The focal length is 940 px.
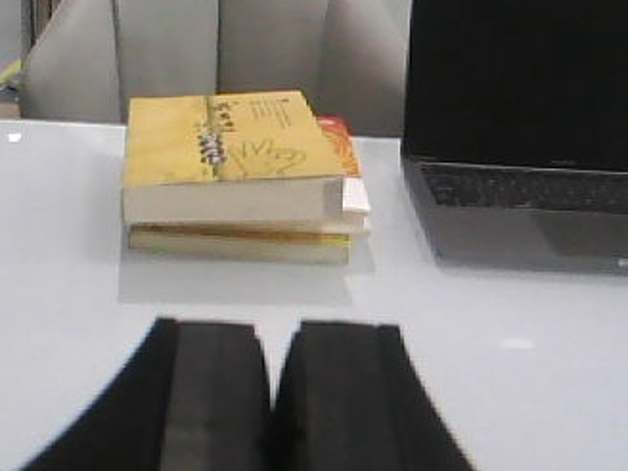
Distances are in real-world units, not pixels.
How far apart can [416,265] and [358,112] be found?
1.686 feet

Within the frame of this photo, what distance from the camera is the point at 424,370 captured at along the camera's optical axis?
531mm

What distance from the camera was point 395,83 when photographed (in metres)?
1.11

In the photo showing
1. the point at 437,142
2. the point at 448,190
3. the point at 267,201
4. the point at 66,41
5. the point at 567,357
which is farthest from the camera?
the point at 66,41

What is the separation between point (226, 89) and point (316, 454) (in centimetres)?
115.8

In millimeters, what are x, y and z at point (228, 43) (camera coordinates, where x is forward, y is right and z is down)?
(1204, -111, -250)

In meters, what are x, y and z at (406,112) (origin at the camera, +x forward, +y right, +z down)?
(0.841, 0.083, -0.111)

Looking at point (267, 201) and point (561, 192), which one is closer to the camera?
point (267, 201)

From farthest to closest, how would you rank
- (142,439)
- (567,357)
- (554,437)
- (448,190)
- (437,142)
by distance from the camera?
1. (437,142)
2. (448,190)
3. (567,357)
4. (554,437)
5. (142,439)

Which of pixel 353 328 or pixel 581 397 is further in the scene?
pixel 581 397

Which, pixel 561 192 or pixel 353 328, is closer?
pixel 353 328

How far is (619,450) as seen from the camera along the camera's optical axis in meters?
0.47

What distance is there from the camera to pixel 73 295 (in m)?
0.59

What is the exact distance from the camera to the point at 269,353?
0.54 meters

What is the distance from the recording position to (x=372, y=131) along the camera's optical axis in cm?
113.4

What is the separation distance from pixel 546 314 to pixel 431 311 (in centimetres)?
7.3

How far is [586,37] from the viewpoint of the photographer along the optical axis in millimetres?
832

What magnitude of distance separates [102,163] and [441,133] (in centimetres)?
30.3

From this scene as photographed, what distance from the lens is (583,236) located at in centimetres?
70.7

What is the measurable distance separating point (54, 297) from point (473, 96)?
16.95 inches

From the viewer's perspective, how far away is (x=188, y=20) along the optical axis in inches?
46.60

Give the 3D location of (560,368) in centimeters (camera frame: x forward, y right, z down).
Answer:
(54.2, 13.8, 7.4)

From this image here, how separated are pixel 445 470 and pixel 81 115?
1058 mm
